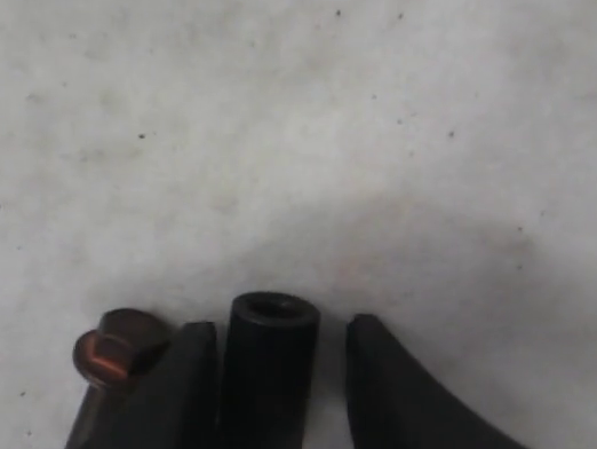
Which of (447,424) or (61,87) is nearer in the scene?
(447,424)

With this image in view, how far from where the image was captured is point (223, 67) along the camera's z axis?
4.35 inches

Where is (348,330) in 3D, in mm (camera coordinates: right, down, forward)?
(10, 21, 111)

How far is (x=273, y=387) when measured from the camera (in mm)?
103

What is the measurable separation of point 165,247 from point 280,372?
0.04 meters

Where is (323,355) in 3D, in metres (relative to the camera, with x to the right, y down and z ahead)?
(0.005, 0.027, 0.120)

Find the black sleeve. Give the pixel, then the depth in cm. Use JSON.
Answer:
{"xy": [269, 395], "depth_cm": 10.3}

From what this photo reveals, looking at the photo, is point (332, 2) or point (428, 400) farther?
point (332, 2)

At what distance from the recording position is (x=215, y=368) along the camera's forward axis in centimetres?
10.8

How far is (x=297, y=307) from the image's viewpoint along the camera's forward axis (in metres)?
0.11

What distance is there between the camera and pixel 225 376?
108 millimetres

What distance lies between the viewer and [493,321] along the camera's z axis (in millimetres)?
117

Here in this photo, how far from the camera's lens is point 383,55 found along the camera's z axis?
0.355 feet

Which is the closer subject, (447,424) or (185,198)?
(447,424)

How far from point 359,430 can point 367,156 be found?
2.00 inches

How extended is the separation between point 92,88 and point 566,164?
0.10m

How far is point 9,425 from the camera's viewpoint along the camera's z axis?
12.8cm
